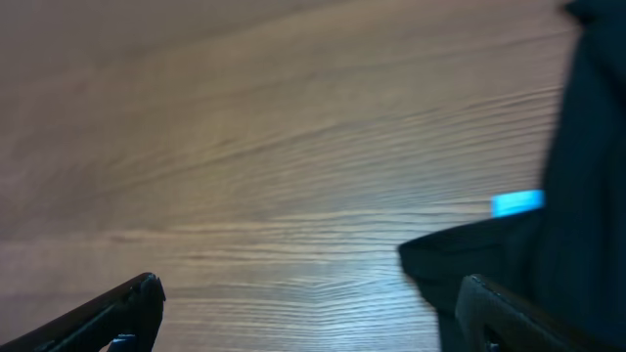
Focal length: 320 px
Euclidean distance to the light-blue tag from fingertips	28 cm.
